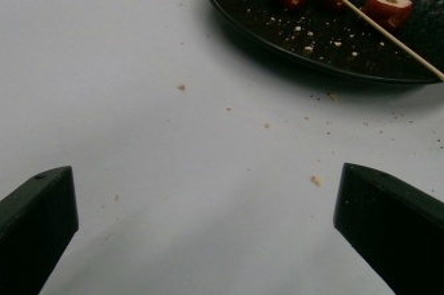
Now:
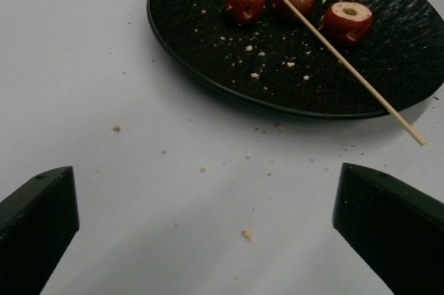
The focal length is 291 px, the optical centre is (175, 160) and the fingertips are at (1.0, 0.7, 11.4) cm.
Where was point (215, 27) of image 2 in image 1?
[265, 10]
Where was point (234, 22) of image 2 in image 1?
[281, 7]
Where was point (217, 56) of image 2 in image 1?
[271, 32]
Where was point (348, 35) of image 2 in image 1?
[390, 20]
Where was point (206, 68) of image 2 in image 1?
[263, 36]
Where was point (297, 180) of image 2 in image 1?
[355, 139]
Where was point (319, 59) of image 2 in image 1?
[362, 41]
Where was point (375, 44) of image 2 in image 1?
[411, 33]
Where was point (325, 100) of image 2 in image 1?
[378, 70]
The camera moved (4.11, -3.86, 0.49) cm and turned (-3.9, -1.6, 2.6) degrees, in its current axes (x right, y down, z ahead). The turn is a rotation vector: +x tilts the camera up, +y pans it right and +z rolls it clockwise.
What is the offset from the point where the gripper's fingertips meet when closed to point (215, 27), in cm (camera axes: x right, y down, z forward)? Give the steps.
In image 1: (265, 10)
Lens distortion: small
Corrected for the turn = (265, 10) rotated by (3.9, 1.6, -2.6) degrees = (270, -22)
Parallax in x = 270 - 215 = 55 px
Pixels from centre = 270 - 175 = 95 px
Depth = (focal length * move right - pixels from centre * move ahead) / parallax = (291 * 4.11 - 95 * 0.49) / 55 = (1196.01 - 46.55) / 55 = 1149.46 / 55 = 20.9 cm
Right of the camera = (x - centre x) * depth / focal length = (215 - 175) * 20.9 / 291 = 2.9 cm
Down from the camera = (y - centre y) * depth / focal length = (27 - 160) * 20.9 / 291 = -9.6 cm
Offset = (right, down, depth) - fingertips = (2.9, -9.6, 20.9) - (1.0, 0.7, 11.4) = (1.9, -10.3, 9.5) cm
Between the fingers? no
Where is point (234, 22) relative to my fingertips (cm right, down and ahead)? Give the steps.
In image 1: (281, 7)
Lens distortion: small
Corrected for the turn = (281, 7) rotated by (3.9, 1.6, -2.6) degrees = (287, -26)
Parallax in x = 287 - 234 = 53 px
Pixels from centre = 287 - 175 = 112 px
Depth = (focal length * move right - pixels from centre * move ahead) / parallax = (291 * 4.11 - 112 * 0.49) / 53 = (1196.01 - 54.88) / 53 = 1141.13 / 53 = 21.5 cm
Right of the camera = (x - centre x) * depth / focal length = (234 - 175) * 21.5 / 291 = 4.4 cm
Down from the camera = (y - centre y) * depth / focal length = (22 - 160) * 21.5 / 291 = -10.2 cm
Offset = (right, down, depth) - fingertips = (4.4, -10.2, 21.5) - (1.0, 0.7, 11.4) = (3.4, -10.9, 10.1) cm
Between the fingers? no
